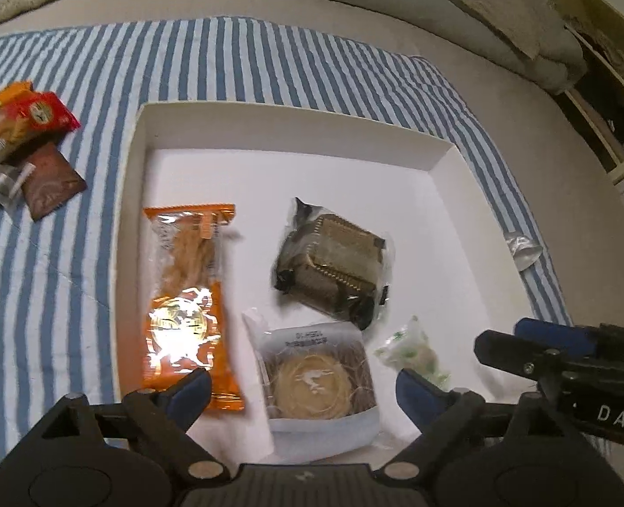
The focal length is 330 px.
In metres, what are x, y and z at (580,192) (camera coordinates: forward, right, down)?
(0.664, 0.716, -0.191)

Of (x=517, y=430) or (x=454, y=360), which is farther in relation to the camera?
(x=454, y=360)

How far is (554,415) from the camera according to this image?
0.217ft

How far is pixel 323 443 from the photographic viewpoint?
0.16 m

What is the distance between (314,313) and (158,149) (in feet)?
0.64

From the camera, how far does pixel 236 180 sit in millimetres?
272

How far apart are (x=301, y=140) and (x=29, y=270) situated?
0.848 ft

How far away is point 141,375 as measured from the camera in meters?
0.16

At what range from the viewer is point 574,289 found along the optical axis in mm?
424

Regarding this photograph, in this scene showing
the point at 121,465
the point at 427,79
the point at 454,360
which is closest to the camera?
the point at 121,465

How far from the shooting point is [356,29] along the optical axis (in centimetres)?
59.1

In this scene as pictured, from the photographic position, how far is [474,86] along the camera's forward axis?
672 millimetres

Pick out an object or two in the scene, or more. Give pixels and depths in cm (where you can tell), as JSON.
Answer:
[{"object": "shelf", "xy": [606, 104]}, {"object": "dark cake packet", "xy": [333, 263], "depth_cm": 21.5}, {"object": "silver wrapper", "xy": [522, 249], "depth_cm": 35.1}, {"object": "orange snack packet", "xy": [186, 305], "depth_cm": 17.6}, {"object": "pale blue pastry packet", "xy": [317, 380], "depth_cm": 17.7}, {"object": "small green-and-white sweet", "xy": [414, 356], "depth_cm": 22.5}]

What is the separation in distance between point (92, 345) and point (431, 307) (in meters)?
0.27

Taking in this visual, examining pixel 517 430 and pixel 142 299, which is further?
pixel 142 299

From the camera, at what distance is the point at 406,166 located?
1.191ft

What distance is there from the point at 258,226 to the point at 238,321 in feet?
0.26

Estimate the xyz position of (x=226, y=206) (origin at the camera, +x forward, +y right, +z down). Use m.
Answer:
(0.220, -0.058, -0.033)
